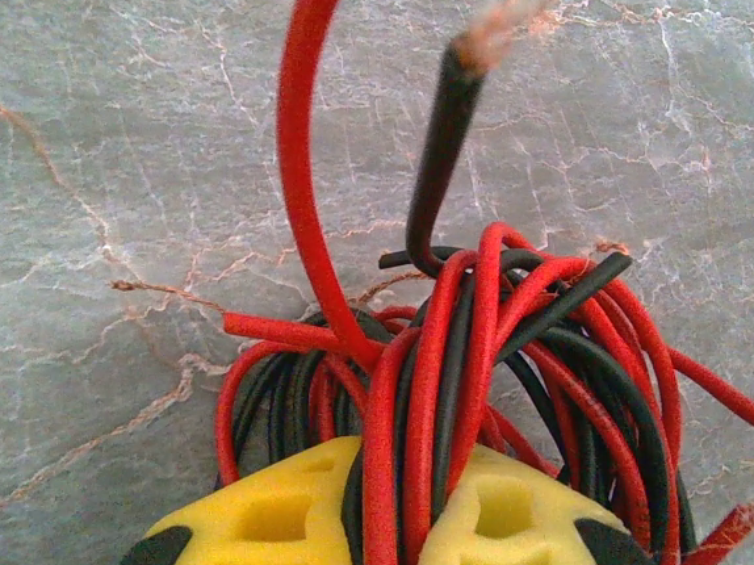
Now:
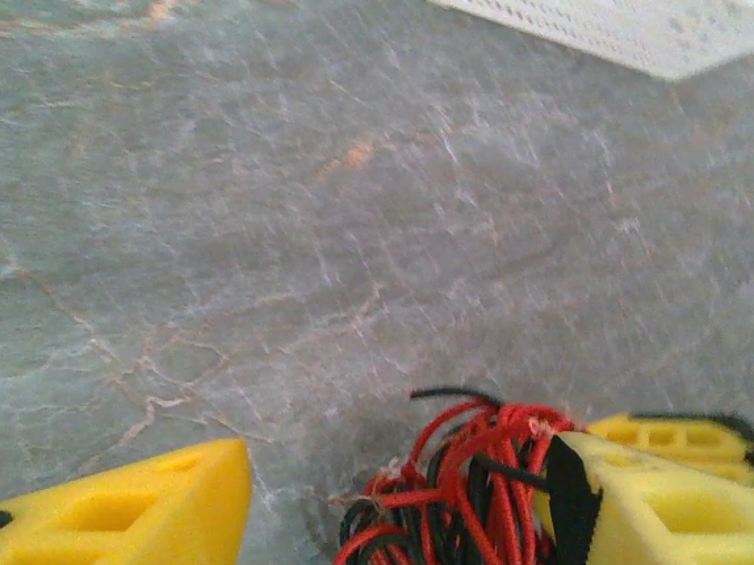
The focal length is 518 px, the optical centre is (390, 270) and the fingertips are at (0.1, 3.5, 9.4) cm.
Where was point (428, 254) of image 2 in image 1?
[621, 194]
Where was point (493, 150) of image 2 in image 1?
[722, 55]
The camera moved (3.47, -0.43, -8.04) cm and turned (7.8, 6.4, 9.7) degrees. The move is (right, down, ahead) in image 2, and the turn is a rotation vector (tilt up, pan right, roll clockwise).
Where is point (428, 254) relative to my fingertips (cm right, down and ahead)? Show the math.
Match in image 1: (621, 194)
Lens distortion: small
Corrected for the turn = (621, 194) rotated by (-7.8, -6.4, -9.7) degrees = (543, 235)
Shift in x = 543 - 428 = 115 px
Pixels from centre = 543 - 390 = 153 px
Depth = (focal length · move right - pixels from centre · move ahead) / shift = (518 · 3.47 - 153 · (-8.04)) / 115 = (1797.46 - (-1230.12)) / 115 = 3027.58 / 115 = 26.3 cm
Right of the camera = (x - centre x) · depth / focal length = (428 - 390) · 26.3 / 518 = 1.9 cm
Down from the camera = (y - centre y) · depth / focal length = (254 - 270) · 26.3 / 518 = -0.8 cm
Offset = (right, down, depth) - fingertips = (1.9, -0.8, 26.3) - (0.1, 3.5, 9.4) = (1.8, -4.3, 16.9) cm
Between the fingers? no
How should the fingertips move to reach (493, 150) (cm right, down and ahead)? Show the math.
Match in image 1: (722, 55)
Lens distortion: small
Corrected for the turn = (722, 55) rotated by (-7.8, -6.4, -9.7) degrees = (602, 101)
Shift in x = 602 - 493 = 109 px
Pixels from centre = 602 - 390 = 212 px
Depth = (focal length · move right - pixels from centre · move ahead) / shift = (518 · 3.47 - 212 · (-8.04)) / 109 = (1797.46 - (-1704.48)) / 109 = 3501.94 / 109 = 32.1 cm
Right of the camera = (x - centre x) · depth / focal length = (493 - 390) · 32.1 / 518 = 6.4 cm
Down from the camera = (y - centre y) · depth / focal length = (150 - 270) · 32.1 / 518 = -7.4 cm
Offset = (right, down, depth) - fingertips = (6.4, -7.4, 32.1) - (0.1, 3.5, 9.4) = (6.3, -10.9, 22.7) cm
Between the fingers? no
